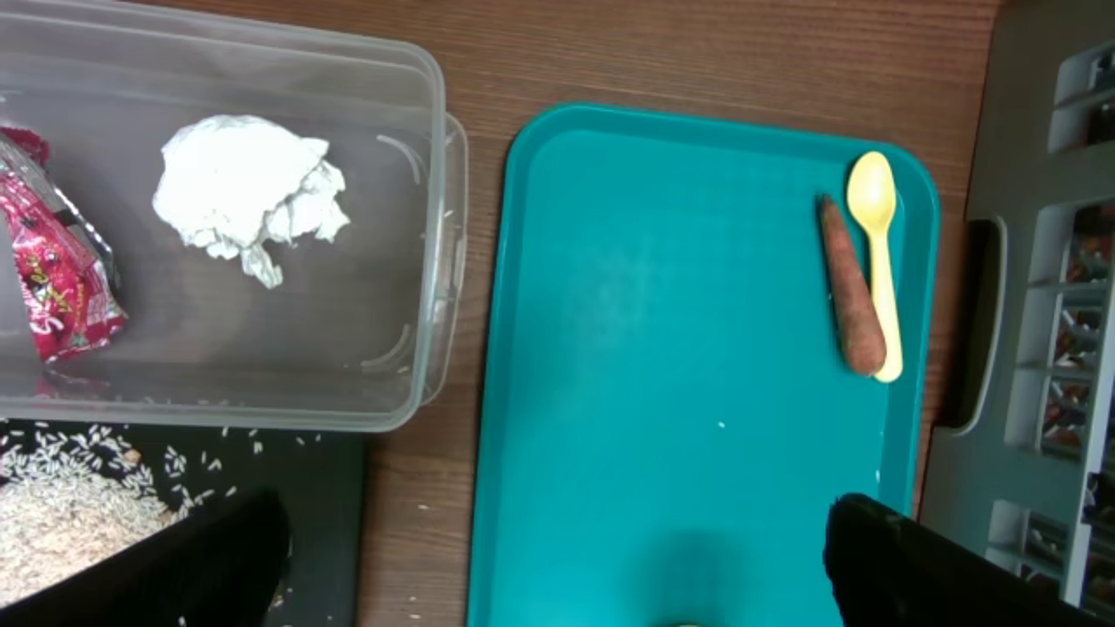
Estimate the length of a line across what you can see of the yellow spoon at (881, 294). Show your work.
Actual span ≈ 15.9 cm
Edges: (866, 154), (891, 381)
Apparent span = √((891 - 866)² + (381 - 154)²) = 228 px
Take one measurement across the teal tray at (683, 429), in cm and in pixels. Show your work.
Actual span ≈ 30.2 cm
Edges: (489, 361), (919, 400)
Apparent span = √((919 - 489)² + (400 - 361)²) = 432 px
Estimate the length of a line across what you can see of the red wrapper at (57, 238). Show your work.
Actual span ≈ 13.4 cm
Edges: (31, 132), (85, 351)
Apparent span = √((85 - 31)² + (351 - 132)²) = 226 px
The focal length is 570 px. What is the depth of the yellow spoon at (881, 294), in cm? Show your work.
Depth = focal length · actual span / apparent span = 570 · 15.9 / 228 = 39.8 cm
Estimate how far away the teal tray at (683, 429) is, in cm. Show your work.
Depth = focal length · actual span / apparent span = 570 · 30.2 / 432 = 39.8 cm
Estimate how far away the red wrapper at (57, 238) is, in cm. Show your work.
Depth = focal length · actual span / apparent span = 570 · 13.4 / 226 = 33.8 cm
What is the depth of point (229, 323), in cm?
35.3
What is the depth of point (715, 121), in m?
0.375
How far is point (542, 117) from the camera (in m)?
0.361
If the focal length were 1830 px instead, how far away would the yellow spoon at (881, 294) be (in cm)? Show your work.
Depth = focal length · actual span / apparent span = 1830 · 15.9 / 228 = 127.6 cm
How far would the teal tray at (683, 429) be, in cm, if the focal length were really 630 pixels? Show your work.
Depth = focal length · actual span / apparent span = 630 · 30.2 / 432 = 44.0 cm
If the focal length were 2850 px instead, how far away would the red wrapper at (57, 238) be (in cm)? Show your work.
Depth = focal length · actual span / apparent span = 2850 · 13.4 / 226 = 169.0 cm
